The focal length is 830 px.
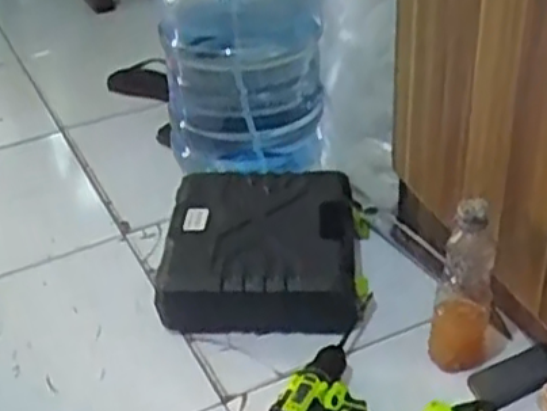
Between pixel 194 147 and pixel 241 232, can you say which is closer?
pixel 241 232

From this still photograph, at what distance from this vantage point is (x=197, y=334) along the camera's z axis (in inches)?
42.62

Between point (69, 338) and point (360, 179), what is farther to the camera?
point (360, 179)

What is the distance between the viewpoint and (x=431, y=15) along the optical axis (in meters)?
1.051

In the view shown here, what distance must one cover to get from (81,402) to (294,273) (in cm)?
31.7

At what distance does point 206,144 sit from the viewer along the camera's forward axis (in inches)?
55.21

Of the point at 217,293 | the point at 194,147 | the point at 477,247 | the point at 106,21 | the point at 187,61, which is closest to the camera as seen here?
the point at 477,247

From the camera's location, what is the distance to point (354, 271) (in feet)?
3.687

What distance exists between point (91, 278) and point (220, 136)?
32.7cm

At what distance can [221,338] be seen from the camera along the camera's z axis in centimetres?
108.4

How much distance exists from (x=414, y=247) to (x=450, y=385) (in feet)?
0.797

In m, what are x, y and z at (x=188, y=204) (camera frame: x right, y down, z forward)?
(-0.122, -0.002, 1.191)

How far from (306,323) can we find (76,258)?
0.372 m

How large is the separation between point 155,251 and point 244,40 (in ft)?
1.188

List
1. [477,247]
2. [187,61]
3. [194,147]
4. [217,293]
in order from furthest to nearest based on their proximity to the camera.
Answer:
1. [194,147]
2. [187,61]
3. [217,293]
4. [477,247]

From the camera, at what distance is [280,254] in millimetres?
1104

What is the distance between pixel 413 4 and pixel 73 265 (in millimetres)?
598

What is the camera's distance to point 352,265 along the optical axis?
1.133 meters

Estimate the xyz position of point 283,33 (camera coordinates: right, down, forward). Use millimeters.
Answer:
(16, -273, 1318)

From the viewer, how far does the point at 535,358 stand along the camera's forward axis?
102.8cm

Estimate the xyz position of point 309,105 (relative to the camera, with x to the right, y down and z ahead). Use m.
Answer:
(0.058, -0.162, 1.344)

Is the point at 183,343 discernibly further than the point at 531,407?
Yes

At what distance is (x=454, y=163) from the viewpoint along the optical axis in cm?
105.9
